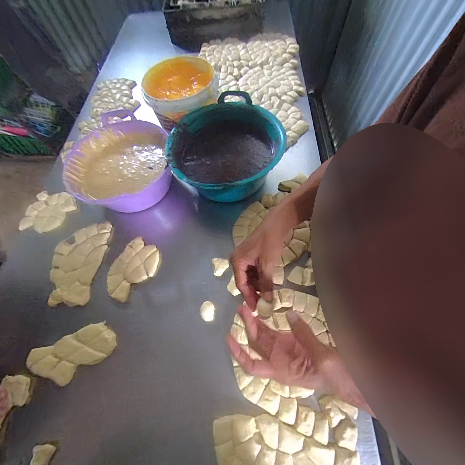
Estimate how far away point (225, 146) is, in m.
0.534
